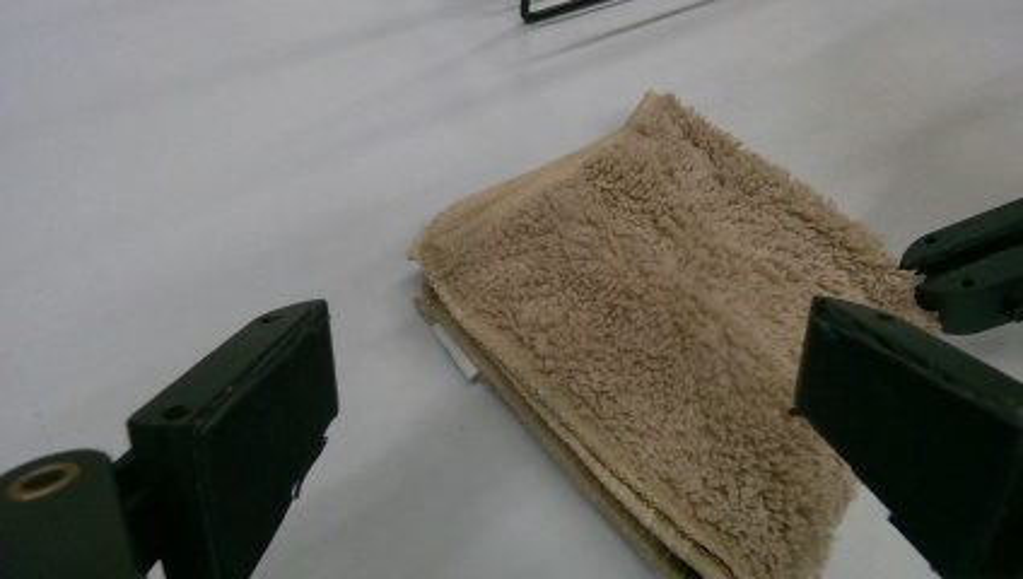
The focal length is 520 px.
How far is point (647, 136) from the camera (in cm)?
18.3
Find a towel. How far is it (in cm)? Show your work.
Location: (626, 271)
Edge pixels: (543, 166), (851, 492)
Apparent span = √((851 − 543)² + (492 − 166)²) = 448 px
True span ≈ 13.0 cm
Depth = focal length × true span / apparent span = 520 × 13.0 / 448 = 15.1 cm
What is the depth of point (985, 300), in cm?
14.9
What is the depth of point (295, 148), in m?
0.19
